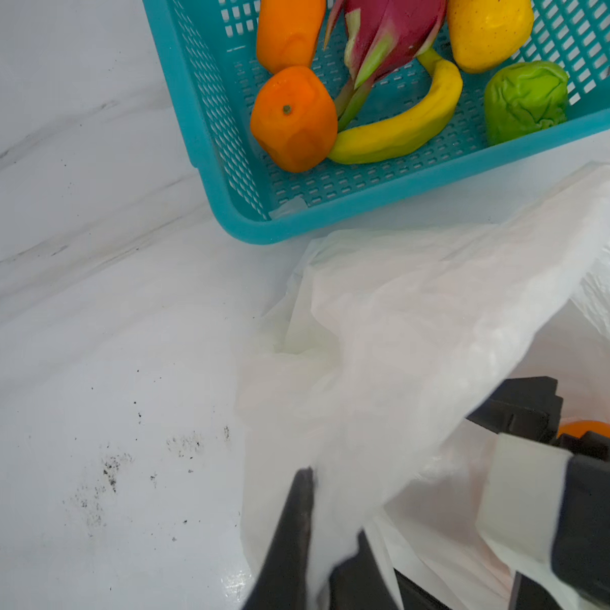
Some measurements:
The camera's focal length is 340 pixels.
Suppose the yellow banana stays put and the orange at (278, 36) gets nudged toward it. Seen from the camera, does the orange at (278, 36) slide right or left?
Right
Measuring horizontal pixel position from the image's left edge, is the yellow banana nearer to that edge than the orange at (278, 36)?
No
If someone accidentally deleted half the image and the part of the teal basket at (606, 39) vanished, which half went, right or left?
Right
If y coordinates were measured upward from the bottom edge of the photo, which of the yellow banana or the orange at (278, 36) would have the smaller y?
The yellow banana
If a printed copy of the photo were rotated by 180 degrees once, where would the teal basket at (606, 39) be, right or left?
Left
